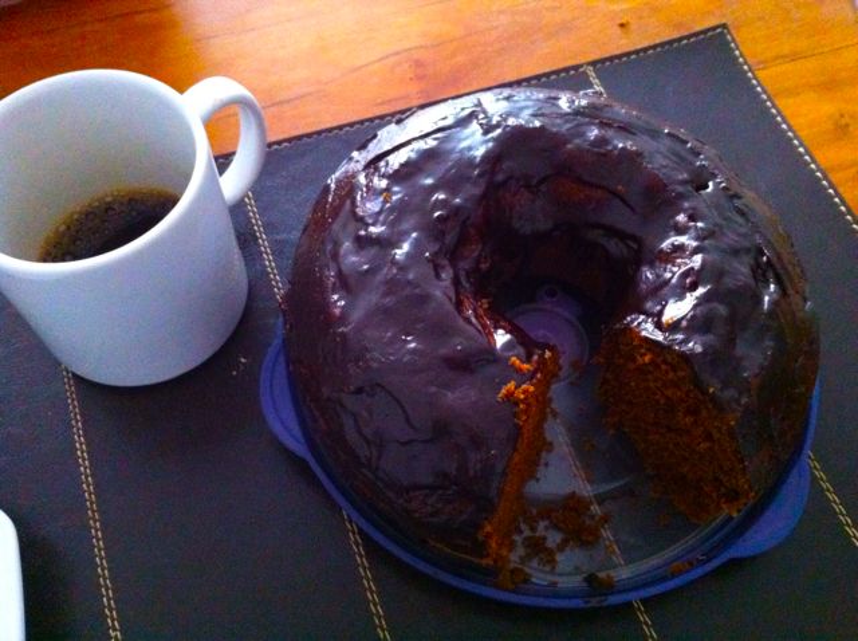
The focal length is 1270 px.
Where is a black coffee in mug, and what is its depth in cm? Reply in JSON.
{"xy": [106, 223], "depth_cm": 61.3}
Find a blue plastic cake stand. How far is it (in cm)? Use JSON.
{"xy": [739, 546], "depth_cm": 58.9}
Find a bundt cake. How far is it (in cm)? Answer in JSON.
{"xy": [483, 374], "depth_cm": 55.8}
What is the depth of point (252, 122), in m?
0.608
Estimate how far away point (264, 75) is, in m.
0.746
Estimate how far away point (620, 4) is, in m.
0.774
